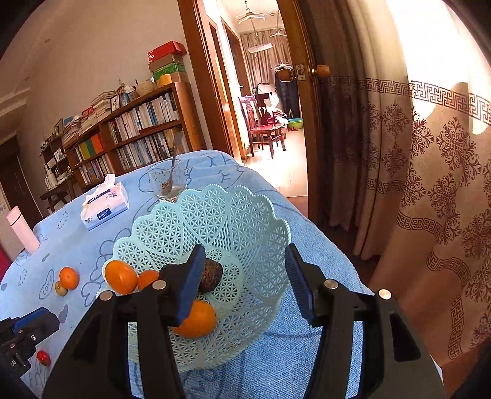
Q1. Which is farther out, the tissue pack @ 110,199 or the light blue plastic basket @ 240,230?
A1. the tissue pack

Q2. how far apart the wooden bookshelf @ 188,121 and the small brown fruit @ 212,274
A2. 46.1 inches

